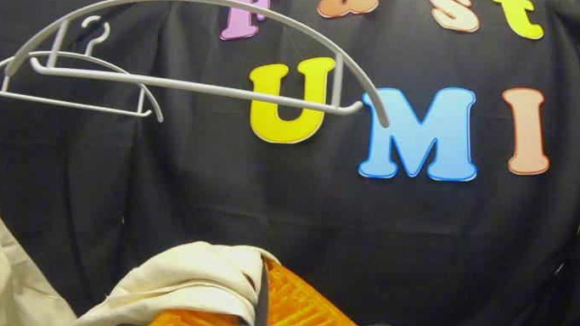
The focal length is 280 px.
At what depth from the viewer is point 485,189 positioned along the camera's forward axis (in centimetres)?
64.1

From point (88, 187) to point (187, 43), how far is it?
2.615 ft

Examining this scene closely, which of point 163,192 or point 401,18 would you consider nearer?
point 401,18

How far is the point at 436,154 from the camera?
27.42 inches

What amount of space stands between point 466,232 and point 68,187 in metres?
1.32

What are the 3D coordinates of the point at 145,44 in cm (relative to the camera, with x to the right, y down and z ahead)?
(-63.1, -59.5, 97.8)

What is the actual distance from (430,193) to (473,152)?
0.615ft

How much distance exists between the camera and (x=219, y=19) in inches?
38.39

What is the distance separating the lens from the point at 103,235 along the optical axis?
2.856 feet

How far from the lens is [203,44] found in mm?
986

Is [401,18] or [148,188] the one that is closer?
[401,18]

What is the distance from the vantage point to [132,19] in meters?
0.89

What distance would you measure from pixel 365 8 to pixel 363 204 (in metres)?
0.74

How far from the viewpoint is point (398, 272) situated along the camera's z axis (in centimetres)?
69.1

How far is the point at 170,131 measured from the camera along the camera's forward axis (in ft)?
3.05

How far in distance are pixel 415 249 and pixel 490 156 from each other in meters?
0.37

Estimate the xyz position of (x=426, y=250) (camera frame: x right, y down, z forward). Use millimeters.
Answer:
(395, 287, 675)

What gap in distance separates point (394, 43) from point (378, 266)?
2.520ft

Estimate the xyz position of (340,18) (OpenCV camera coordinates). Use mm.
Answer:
(194, -562, 814)

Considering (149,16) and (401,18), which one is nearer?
(401,18)

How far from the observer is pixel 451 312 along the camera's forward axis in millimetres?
618
